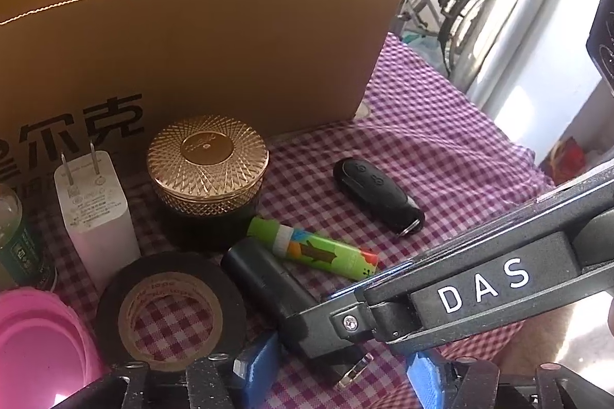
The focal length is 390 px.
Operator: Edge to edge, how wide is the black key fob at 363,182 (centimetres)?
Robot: Just about 2.4 centimetres.
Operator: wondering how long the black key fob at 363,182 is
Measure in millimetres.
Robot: About 59 millimetres, I think.
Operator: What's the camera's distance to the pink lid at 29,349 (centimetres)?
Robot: Close to 11.7 centimetres.
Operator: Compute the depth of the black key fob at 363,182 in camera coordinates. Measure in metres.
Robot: I'd estimate 0.209 metres.
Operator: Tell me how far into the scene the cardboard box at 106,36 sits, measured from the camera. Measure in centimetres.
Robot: I'd say 11.4 centimetres.
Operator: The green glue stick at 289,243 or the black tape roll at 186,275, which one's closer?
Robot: The black tape roll.
